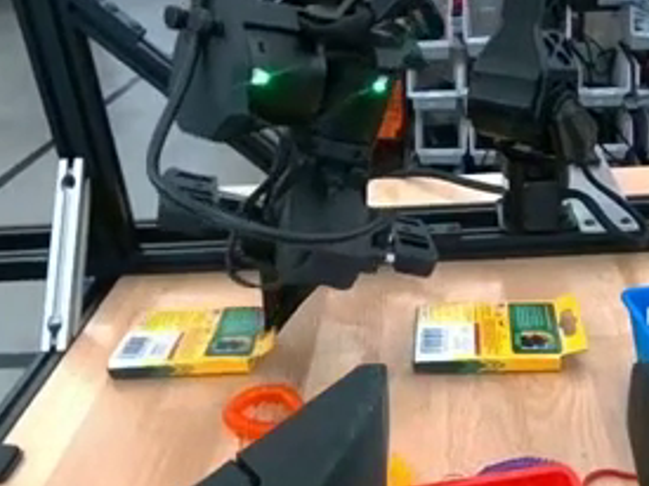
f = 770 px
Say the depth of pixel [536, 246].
Maybe 0.624 meters.

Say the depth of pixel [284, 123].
Maybe 0.422 meters.

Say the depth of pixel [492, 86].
Maybe 0.573 meters.

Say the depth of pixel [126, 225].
Maybe 0.663 meters.

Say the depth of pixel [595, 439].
Maybe 0.425 meters.

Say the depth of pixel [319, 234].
Maybe 0.460 meters.

